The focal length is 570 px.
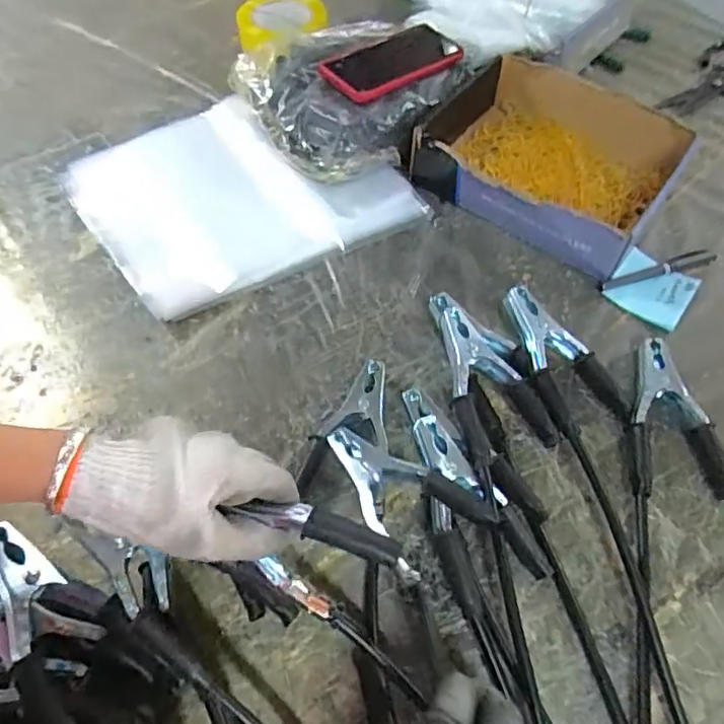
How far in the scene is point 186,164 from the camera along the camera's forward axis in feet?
2.133

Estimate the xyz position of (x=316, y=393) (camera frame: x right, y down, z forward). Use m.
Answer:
(-0.041, 0.029, 0.525)

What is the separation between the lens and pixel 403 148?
62.1 cm

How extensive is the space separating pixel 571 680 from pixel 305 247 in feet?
1.479

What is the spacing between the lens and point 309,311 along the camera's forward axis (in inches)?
22.54

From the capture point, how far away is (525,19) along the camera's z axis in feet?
2.410

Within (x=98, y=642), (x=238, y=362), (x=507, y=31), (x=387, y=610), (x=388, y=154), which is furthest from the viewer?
(x=507, y=31)

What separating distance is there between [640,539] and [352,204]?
425 mm

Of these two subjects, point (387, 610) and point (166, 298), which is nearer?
point (387, 610)

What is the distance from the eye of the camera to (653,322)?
55.9 centimetres

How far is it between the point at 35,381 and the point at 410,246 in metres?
0.390

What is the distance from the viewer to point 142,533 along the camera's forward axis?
32.3cm

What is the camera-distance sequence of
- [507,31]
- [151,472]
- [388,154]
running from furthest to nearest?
1. [507,31]
2. [388,154]
3. [151,472]

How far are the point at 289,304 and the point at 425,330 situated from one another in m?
0.138

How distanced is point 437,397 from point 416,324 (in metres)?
0.080

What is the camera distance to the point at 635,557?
45.1 centimetres

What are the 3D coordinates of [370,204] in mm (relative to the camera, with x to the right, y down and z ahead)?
(9, -173, 630)

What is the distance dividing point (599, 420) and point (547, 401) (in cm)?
6.7

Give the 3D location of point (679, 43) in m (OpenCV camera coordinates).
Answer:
(0.425, -0.427, 0.769)

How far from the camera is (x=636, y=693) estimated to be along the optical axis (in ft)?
1.338

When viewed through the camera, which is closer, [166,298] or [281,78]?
[166,298]

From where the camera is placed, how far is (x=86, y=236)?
2.018 feet

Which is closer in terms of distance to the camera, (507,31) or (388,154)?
(388,154)
